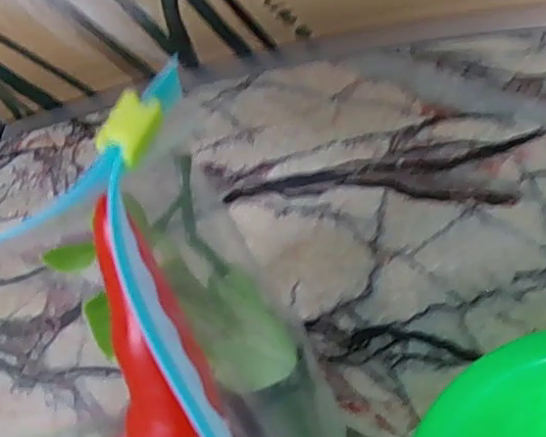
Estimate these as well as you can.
- Can you tell how far the yellow slider is from the camera? Tell me briefly. It may not be in the frame, in which case answer 'None'.
- 0.136 m.
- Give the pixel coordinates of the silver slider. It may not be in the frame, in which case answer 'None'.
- None
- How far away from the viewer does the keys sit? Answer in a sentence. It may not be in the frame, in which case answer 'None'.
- None
